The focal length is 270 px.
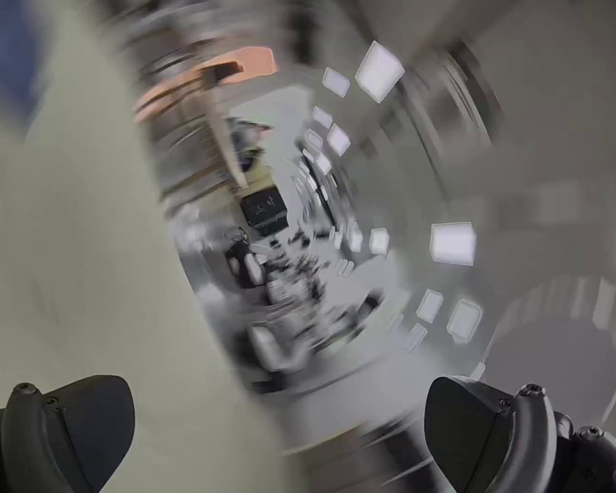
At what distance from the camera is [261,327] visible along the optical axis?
2.51m

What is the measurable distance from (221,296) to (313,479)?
2.27m

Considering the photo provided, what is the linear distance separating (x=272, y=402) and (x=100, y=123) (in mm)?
2548

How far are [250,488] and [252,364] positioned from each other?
195.0cm

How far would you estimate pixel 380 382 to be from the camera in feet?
8.85

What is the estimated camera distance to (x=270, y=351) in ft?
7.66

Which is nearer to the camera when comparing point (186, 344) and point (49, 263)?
point (49, 263)

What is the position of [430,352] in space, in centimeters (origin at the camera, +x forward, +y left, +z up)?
(268.6, -140.1, -117.5)

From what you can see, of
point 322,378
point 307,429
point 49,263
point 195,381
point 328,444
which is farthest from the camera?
point 322,378

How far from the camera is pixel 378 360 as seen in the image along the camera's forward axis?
308.2 cm

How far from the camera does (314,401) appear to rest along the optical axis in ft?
9.69

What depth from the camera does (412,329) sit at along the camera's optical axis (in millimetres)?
3281

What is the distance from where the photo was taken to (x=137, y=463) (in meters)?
0.30

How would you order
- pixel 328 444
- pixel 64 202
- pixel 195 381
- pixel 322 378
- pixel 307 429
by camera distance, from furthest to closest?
pixel 322 378 > pixel 307 429 > pixel 328 444 > pixel 195 381 > pixel 64 202

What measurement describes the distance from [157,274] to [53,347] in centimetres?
53.7

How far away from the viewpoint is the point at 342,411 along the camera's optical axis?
2.57 meters

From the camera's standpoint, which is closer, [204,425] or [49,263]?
[49,263]

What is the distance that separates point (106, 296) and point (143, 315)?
134 mm

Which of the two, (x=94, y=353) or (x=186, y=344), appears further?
(x=186, y=344)

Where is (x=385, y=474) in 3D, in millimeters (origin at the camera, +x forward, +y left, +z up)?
(658, -280, -748)

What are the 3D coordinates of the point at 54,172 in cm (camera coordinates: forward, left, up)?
(44.6, 62.2, 19.2)

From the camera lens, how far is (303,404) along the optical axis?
2977 millimetres

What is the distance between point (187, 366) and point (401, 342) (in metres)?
3.07
